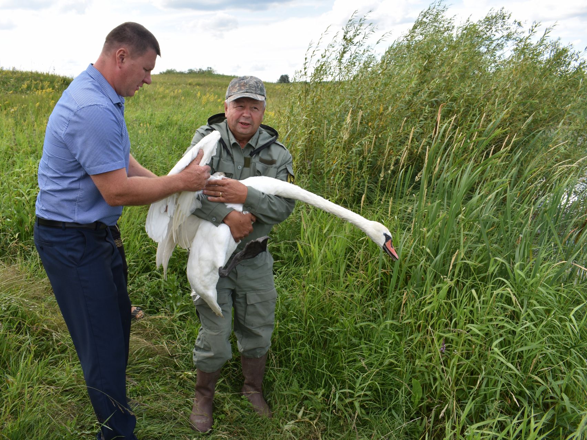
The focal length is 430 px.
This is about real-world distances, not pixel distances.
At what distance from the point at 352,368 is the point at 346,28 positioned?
396 centimetres

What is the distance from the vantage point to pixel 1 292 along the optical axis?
11.7 ft

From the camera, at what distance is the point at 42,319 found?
351 cm

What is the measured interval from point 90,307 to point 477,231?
3165 millimetres

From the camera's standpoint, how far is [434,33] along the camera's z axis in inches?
253

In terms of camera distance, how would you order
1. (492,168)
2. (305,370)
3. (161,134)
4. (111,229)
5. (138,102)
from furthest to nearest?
(138,102) > (161,134) > (492,168) > (305,370) > (111,229)

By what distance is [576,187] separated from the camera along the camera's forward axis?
16.5ft

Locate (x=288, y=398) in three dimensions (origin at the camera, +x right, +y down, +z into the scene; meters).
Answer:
(-0.04, 1.36, 3.25)

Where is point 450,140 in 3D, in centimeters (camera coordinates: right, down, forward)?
(187, -95, 513)

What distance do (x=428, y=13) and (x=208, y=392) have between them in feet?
19.8

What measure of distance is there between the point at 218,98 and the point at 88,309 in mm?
12035

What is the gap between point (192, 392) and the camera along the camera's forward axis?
3.35m

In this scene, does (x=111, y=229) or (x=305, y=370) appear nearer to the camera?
(x=111, y=229)

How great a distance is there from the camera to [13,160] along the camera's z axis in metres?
5.52

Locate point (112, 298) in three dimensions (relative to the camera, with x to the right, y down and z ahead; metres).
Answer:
(-1.09, 0.47, 2.52)

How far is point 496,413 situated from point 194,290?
213cm

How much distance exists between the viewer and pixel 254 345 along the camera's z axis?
10.2 ft

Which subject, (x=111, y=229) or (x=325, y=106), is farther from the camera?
(x=325, y=106)

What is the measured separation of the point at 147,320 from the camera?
396cm

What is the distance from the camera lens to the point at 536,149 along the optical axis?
6113mm

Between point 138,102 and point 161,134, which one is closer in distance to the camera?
point 161,134

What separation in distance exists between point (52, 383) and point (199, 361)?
3.61 ft

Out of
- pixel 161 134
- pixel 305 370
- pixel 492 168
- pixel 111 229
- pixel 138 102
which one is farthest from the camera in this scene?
pixel 138 102
